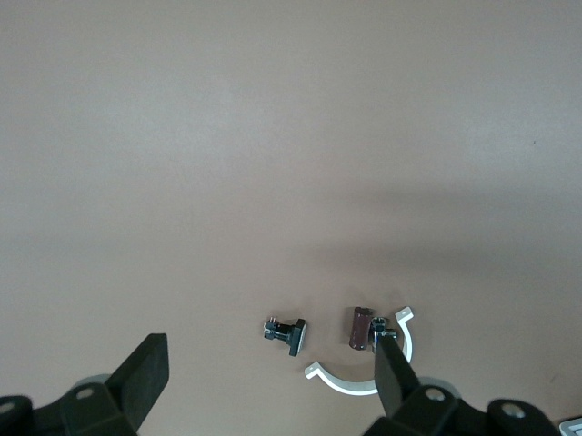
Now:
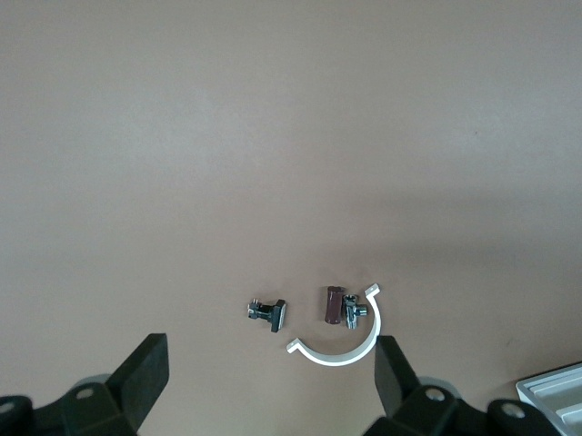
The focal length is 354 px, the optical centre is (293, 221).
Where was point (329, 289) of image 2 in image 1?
[356, 310]
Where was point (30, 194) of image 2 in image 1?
[25, 190]
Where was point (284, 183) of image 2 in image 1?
[311, 189]
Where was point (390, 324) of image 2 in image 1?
[422, 352]
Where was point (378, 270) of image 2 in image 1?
[411, 290]
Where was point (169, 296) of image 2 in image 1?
[176, 310]
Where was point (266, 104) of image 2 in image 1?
[296, 99]
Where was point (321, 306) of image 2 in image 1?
[345, 328]
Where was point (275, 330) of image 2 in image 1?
[294, 353]
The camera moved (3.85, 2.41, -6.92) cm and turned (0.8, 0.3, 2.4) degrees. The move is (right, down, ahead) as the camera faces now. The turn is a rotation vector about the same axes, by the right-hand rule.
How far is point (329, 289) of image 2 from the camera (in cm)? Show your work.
Match in image 1: (356, 310)
Lens distortion: small
Corrected for the turn = (356, 310) rotated by (-0.8, -0.3, -2.4) degrees = (358, 312)
Parallax in x = 358 - 329 = 29 px
Pixels from centre = 358 - 293 = 65 px
Depth = (focal length * move right - pixels from centre * move ahead) / parallax = (354 * 3.85 - 65 * (-6.92)) / 29 = (1362.9 - (-449.8)) / 29 = 1812.7 / 29 = 62.5 cm
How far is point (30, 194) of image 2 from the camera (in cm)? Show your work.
Match in image 1: (25, 190)
Lens distortion: small
Corrected for the turn = (25, 190) rotated by (-0.8, -0.3, -2.4) degrees = (21, 206)
Parallax in y = 206 - 194 = 12 px
Pixels from centre = 206 - 221 = -15 px
Depth = (focal length * move down - pixels from centre * move ahead) / parallax = (354 * 2.41 - (-15) * (-6.92)) / 12 = (853.14 - 103.8) / 12 = 749.34 / 12 = 62.4 cm
